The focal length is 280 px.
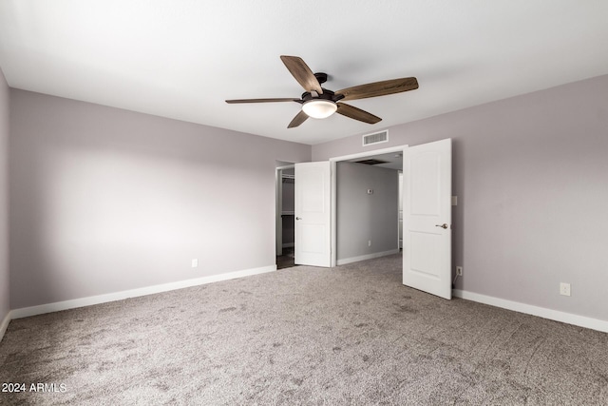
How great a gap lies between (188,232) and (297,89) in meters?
2.65

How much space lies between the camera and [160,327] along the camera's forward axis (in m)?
2.83

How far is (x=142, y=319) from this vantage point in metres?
3.03

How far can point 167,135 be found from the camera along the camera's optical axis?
4.12 meters

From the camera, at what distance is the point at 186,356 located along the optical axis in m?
2.29

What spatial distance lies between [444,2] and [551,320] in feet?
10.8

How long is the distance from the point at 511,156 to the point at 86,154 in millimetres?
5153

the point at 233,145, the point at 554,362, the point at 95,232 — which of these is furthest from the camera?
the point at 233,145

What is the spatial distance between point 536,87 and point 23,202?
578cm

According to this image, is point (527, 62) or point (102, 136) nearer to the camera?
point (527, 62)

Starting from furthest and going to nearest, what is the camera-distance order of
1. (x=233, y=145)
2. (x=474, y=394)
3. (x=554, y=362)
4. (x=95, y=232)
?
(x=233, y=145) → (x=95, y=232) → (x=554, y=362) → (x=474, y=394)

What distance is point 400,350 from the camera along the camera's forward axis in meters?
2.37

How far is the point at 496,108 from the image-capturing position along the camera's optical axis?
3.48m

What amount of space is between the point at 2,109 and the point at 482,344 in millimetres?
4976

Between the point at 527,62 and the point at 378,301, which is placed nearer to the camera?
the point at 527,62

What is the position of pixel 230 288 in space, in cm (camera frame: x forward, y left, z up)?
(412, 107, -125)

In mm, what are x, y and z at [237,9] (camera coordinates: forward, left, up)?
(1854, 433, 1264)

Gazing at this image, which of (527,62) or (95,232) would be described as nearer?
(527,62)

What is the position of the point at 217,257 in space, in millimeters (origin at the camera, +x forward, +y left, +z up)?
(4555, 1400, -872)

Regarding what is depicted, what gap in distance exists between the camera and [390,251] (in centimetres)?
716

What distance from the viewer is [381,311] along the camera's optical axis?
3242mm

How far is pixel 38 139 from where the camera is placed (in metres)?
3.22

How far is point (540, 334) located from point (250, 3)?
3711 mm
